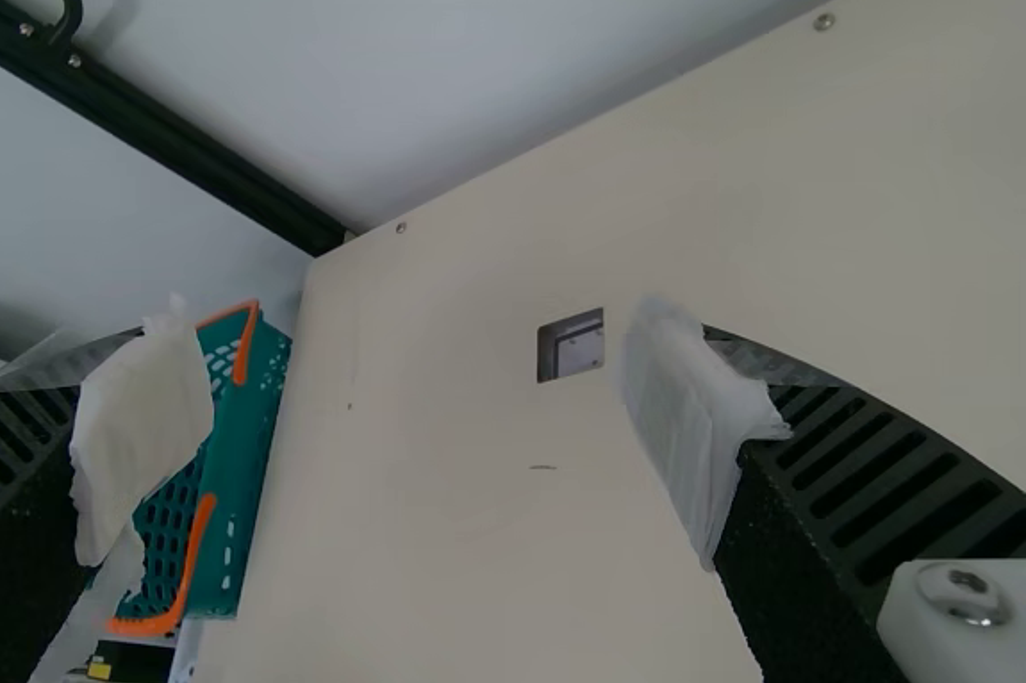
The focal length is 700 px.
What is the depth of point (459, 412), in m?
0.605
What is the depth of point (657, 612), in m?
0.426
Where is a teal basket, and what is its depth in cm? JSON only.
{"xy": [195, 525], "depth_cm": 70.1}
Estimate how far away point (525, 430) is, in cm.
54.9
